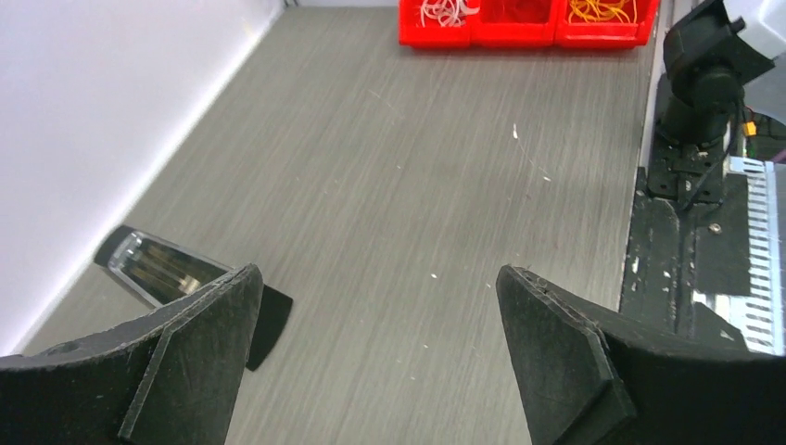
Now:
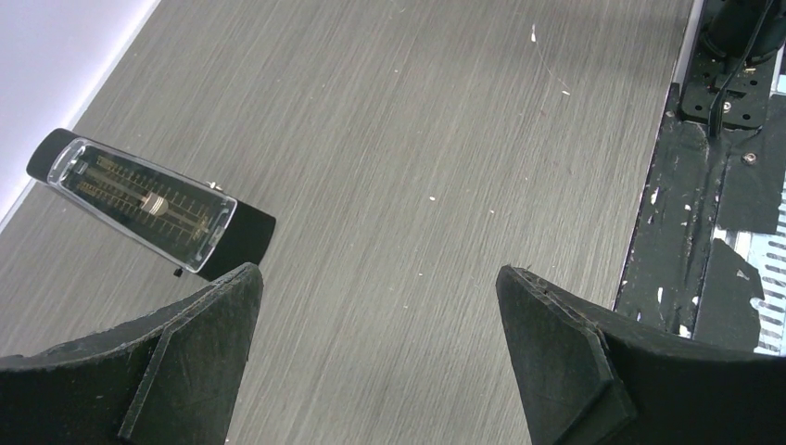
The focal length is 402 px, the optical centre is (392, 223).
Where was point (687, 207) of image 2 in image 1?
[666, 274]
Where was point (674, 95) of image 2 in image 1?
[641, 177]
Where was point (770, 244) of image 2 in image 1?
[747, 305]
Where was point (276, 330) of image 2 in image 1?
[291, 405]
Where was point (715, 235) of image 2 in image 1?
[695, 298]
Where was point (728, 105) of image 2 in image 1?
[688, 183]
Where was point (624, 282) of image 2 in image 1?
hidden
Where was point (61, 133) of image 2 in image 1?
[123, 228]
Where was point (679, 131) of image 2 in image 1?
[650, 207]
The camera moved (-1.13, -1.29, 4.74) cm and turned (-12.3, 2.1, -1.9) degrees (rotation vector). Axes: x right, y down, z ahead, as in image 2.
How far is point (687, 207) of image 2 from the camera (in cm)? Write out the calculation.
In image 1: (666, 274)
Lens distortion: small
Corrected for the turn = (666, 274) rotated by (12.3, -2.1, 1.9) degrees = (643, 196)
Parallax in x = 643 - 687 = -44 px
Pixels from centre = 643 - 392 = 251 px
Depth = (focal length * move right - pixels from centre * move ahead) / parallax = (402 * (-1.13) - 251 * 4.74) / (-44) = (-454.26 - 1189.74) / (-44) = -1644 / (-44) = 37.4 cm
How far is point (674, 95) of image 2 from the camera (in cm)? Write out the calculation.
In image 1: (641, 177)
Lens distortion: small
Corrected for the turn = (641, 177) rotated by (12.3, -2.1, 1.9) degrees = (635, 97)
Parallax in x = 635 - 674 = -39 px
Pixels from centre = 635 - 392 = 243 px
Depth = (focal length * move right - pixels from centre * move ahead) / parallax = (402 * (-1.13) - 243 * 4.74) / (-39) = (-454.26 - 1151.82) / (-39) = -1606.08 / (-39) = 41.2 cm
